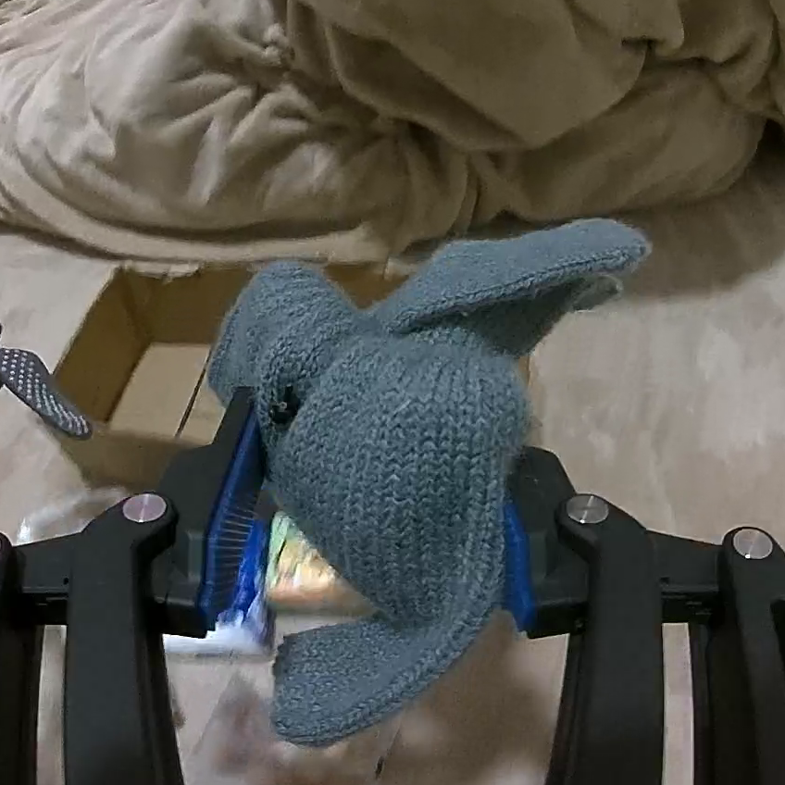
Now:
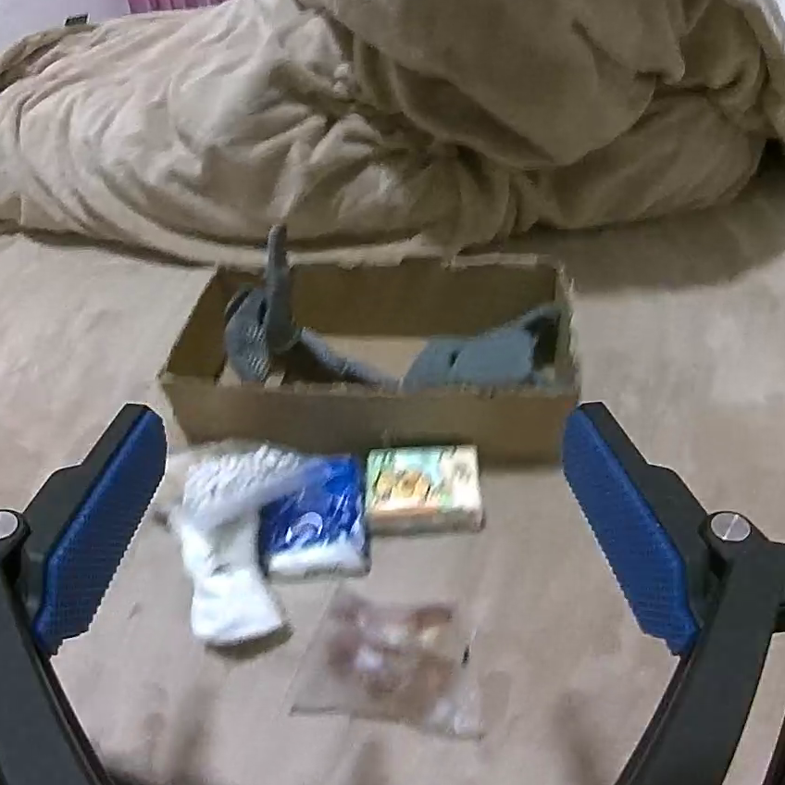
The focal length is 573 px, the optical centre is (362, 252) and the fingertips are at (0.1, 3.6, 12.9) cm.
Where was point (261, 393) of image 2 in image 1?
[152, 434]
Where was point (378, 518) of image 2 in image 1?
[280, 599]
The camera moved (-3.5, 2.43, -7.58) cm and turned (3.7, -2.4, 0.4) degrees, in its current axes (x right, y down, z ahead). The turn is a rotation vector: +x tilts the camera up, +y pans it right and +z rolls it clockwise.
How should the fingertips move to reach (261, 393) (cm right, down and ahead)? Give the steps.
In image 1: (152, 434)
Lens distortion: too large to triangulate
Depth by eye ≈ 31.7 cm
Right of the camera ≈ -5.8 cm
Down from the camera ≈ 8.1 cm
From the fingertips = (right, down, depth) - fingertips = (-5.8, 8.1, 31.7) - (0.1, 3.6, 12.9) = (-5.9, 4.5, 18.8) cm
Between the fingers? no
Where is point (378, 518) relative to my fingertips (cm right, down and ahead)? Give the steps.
In image 1: (280, 599)
Lens distortion: too large to triangulate
Depth by eye ≈ 28.7 cm
Right of the camera ≈ 0.8 cm
Down from the camera ≈ 14.4 cm
From the fingertips = (right, down, depth) - fingertips = (0.8, 14.4, 28.7) - (0.1, 3.6, 12.9) = (0.7, 10.8, 15.8) cm
Between the fingers? no
